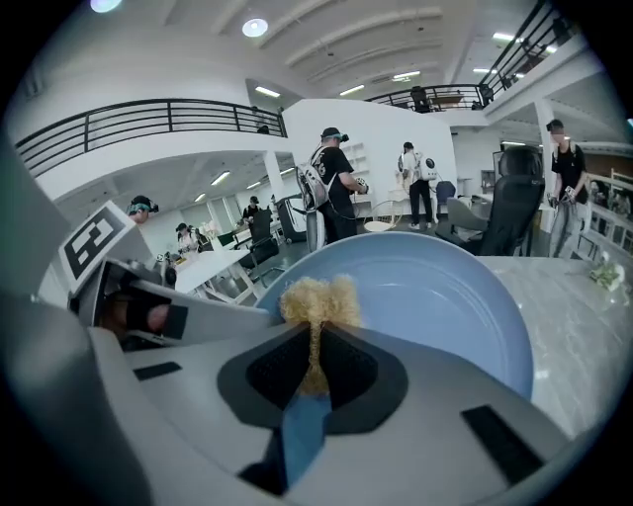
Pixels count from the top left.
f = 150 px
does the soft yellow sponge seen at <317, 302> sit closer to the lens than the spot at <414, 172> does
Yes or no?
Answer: yes
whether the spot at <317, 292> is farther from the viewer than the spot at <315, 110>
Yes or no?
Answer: no
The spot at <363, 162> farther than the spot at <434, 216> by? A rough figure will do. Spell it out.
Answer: forty centimetres
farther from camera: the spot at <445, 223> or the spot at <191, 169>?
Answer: the spot at <191, 169>
